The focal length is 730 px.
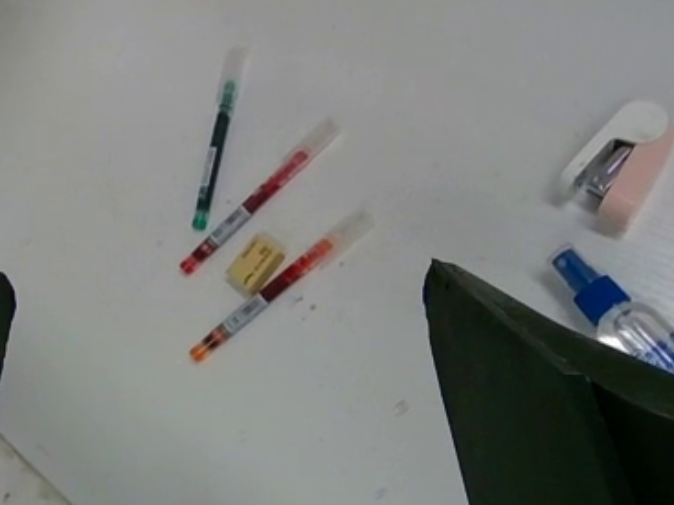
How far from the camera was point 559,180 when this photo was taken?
43.2cm

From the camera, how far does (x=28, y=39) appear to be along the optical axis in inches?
23.63

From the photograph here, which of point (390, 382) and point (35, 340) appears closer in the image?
point (390, 382)

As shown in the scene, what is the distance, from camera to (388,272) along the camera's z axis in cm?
44.1

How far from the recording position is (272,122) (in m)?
0.499

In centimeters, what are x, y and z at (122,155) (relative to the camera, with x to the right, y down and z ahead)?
(-16.1, -7.3, 52.7)

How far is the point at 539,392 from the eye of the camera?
99 mm

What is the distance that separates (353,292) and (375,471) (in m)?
0.100

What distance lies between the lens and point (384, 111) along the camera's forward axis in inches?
18.81

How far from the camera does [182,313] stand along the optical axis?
1.537 ft

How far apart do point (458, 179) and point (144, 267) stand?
21.5 cm

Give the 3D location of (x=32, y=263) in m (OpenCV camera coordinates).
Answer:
(-0.225, 0.009, 0.516)

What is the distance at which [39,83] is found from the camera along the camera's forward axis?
57.8 centimetres

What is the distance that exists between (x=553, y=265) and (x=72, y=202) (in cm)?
33.6

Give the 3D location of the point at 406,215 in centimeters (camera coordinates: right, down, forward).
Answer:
(4.1, -2.3, 44.9)

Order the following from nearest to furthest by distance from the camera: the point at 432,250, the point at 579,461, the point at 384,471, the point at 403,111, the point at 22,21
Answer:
the point at 579,461, the point at 384,471, the point at 432,250, the point at 403,111, the point at 22,21

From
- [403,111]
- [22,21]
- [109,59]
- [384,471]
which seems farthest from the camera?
[22,21]

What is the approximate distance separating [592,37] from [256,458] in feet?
1.058

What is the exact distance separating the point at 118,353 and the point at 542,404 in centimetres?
41.3

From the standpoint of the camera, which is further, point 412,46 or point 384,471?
point 412,46

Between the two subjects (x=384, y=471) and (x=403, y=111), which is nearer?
(x=384, y=471)

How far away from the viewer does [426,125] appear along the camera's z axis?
0.466m

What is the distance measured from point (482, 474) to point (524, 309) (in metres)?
0.027
